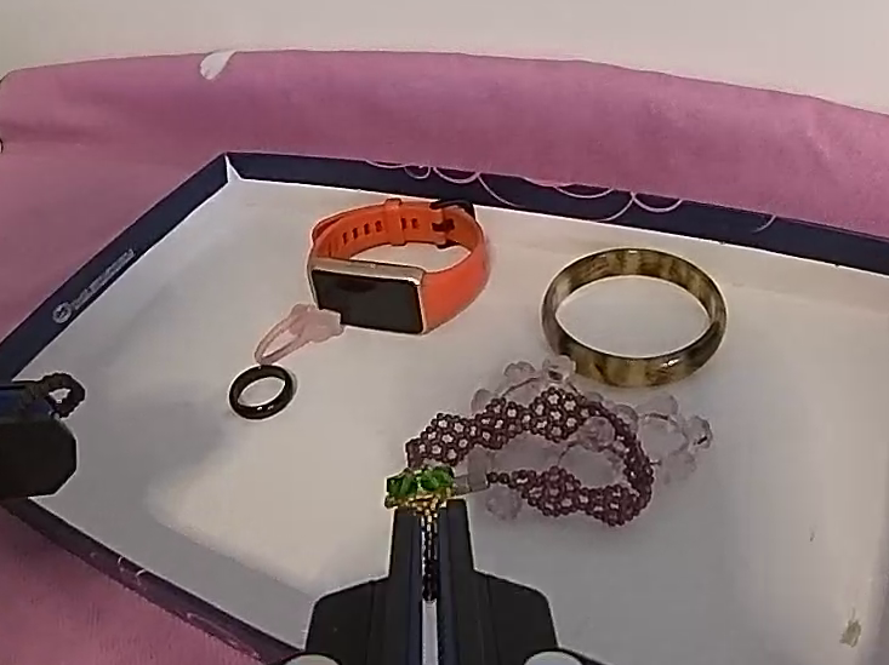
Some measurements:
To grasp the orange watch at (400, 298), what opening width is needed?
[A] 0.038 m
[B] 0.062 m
B
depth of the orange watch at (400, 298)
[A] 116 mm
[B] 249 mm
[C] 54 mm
B
